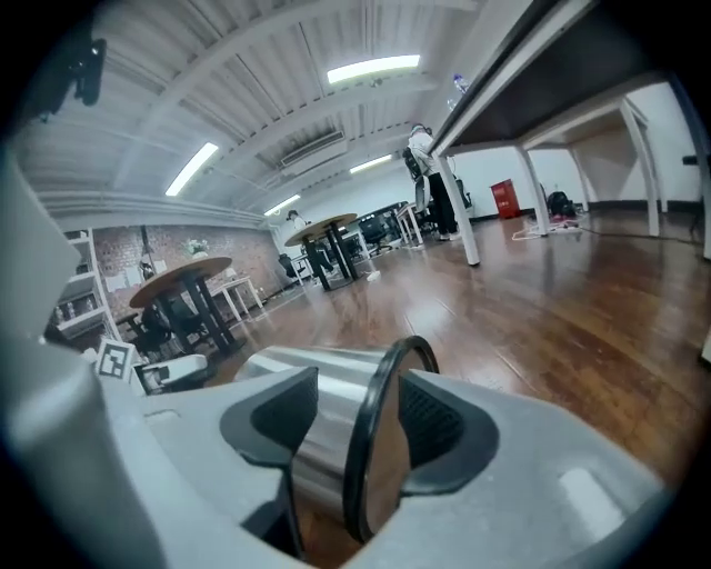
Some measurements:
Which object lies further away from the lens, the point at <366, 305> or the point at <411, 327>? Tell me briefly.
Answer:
It's the point at <366, 305>.
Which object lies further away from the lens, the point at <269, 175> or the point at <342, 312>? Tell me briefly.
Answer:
It's the point at <269, 175>.
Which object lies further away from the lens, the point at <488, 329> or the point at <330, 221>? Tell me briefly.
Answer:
It's the point at <330, 221>.
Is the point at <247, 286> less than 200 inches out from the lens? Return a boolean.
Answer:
True
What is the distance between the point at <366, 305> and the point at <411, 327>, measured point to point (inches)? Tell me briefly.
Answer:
It comes to 18.4 inches.
